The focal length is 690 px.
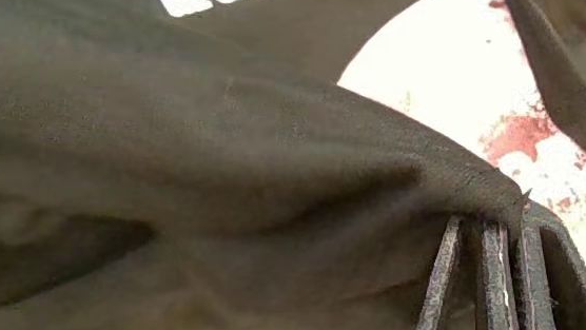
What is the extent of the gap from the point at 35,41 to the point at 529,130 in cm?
13.8

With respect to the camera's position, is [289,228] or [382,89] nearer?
[289,228]

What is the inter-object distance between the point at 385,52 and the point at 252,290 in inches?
3.37

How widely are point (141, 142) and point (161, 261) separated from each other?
0.06 meters

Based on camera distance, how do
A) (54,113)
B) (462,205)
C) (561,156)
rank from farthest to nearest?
(561,156) → (54,113) → (462,205)

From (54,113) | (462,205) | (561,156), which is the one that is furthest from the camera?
(561,156)

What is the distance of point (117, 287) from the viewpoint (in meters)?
0.19

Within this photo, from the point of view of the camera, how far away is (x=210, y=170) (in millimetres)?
139

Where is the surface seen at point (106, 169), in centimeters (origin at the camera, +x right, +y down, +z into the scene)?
(-3.7, 0.1, 15.2)

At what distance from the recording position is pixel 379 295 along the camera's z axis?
20.2 cm

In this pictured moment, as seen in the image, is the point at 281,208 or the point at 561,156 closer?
the point at 281,208

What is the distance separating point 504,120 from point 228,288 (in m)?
0.10

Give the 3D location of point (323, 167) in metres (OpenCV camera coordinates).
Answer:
(0.006, 0.001, 0.132)

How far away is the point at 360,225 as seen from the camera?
0.14m

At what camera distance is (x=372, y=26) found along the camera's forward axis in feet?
0.71

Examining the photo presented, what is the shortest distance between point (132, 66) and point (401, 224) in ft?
0.20

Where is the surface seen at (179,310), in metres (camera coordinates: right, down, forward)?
(-0.029, 0.039, 0.187)

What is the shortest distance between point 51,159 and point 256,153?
50 millimetres

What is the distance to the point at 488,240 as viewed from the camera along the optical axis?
10.9 centimetres

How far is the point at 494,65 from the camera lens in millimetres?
214

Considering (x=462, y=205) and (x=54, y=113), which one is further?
(x=54, y=113)

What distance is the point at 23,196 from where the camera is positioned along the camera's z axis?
0.17 metres

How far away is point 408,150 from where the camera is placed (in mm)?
129
